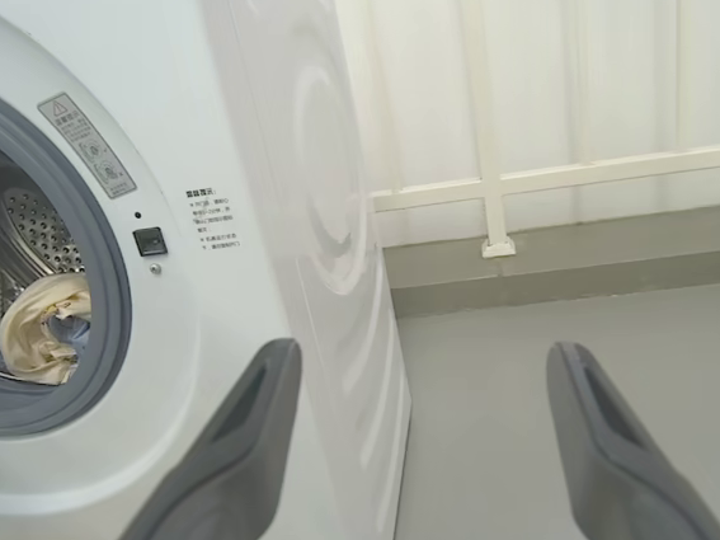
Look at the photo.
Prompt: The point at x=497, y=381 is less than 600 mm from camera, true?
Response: No

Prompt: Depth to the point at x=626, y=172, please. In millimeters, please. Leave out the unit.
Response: 1342

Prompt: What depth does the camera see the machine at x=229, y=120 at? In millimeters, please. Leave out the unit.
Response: 439

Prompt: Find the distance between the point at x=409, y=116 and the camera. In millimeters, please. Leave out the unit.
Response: 1486

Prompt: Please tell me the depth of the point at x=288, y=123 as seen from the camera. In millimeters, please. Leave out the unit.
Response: 563

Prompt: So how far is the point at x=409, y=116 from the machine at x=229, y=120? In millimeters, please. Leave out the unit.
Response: 1098

